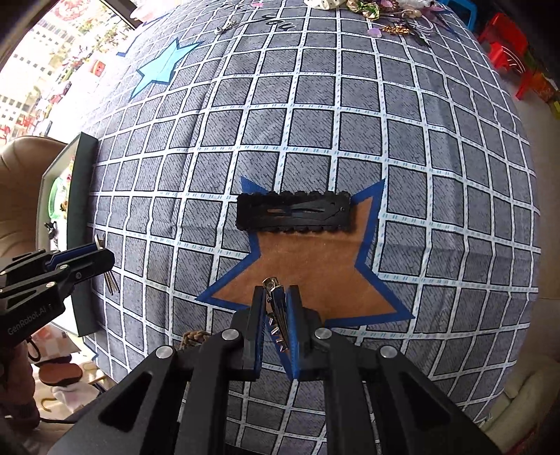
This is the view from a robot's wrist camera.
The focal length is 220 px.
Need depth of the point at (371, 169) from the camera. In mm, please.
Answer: 142 mm
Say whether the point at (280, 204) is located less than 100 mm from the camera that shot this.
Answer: Nope
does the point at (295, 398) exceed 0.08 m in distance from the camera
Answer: Yep
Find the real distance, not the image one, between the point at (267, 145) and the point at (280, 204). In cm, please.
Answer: 5.2 cm
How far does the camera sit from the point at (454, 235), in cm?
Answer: 12.3 cm
